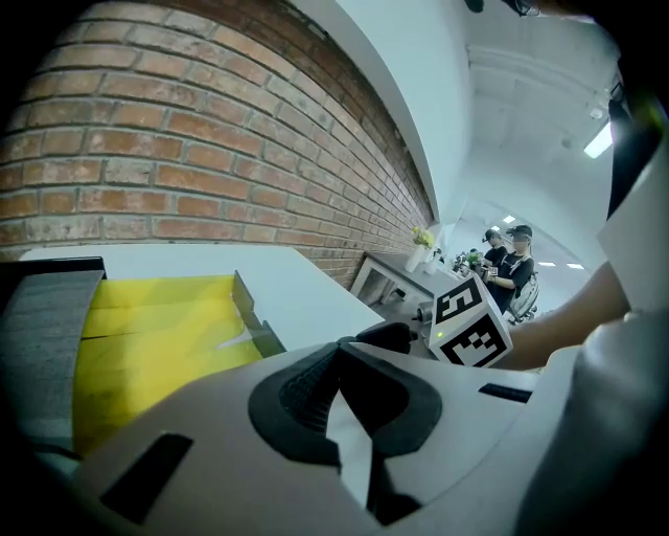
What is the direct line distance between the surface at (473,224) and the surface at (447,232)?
79.1 centimeters
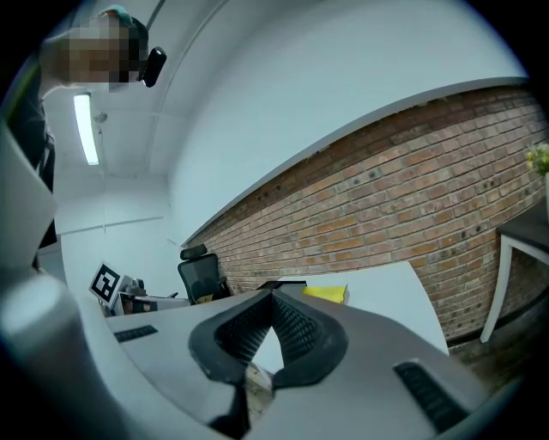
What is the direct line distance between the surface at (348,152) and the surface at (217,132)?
106.9 centimeters
